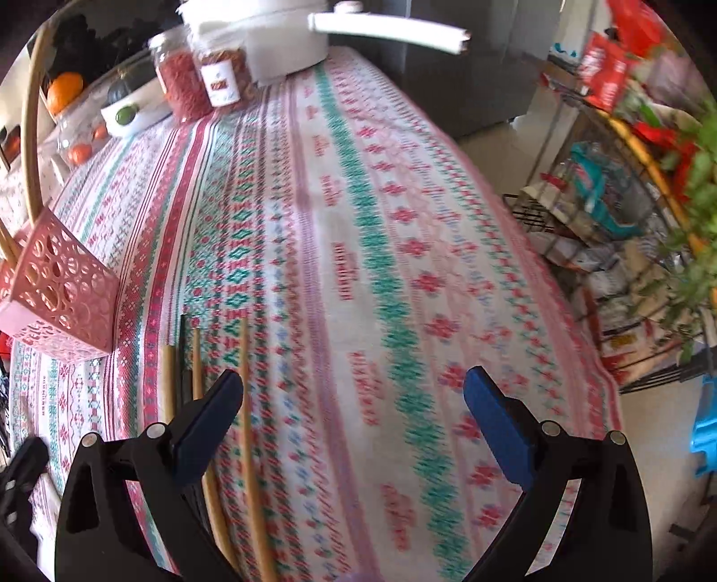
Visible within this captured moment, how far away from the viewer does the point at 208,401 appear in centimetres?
8.1

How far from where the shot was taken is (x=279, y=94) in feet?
0.948

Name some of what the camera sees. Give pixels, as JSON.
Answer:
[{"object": "loose chopsticks", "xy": [246, 403]}]

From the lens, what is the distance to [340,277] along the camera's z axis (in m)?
0.166

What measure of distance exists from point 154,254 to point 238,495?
18.7 centimetres

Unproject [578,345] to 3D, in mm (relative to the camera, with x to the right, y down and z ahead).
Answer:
(150, 33, 137)

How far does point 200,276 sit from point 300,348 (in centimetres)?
9.1

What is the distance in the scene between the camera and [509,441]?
0.222ft

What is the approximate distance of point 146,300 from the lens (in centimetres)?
16.3

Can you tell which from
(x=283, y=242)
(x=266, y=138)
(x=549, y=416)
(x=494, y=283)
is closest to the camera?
(x=549, y=416)

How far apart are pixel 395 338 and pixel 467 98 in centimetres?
73.2

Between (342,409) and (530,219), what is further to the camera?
(530,219)

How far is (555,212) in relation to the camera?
24.4 centimetres

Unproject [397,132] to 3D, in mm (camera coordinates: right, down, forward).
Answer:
(42, -160, 233)

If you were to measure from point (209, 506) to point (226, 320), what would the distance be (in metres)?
0.112

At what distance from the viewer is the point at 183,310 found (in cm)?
15.9

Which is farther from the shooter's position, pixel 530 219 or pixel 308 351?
pixel 530 219

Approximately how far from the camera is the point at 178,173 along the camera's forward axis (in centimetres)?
22.5
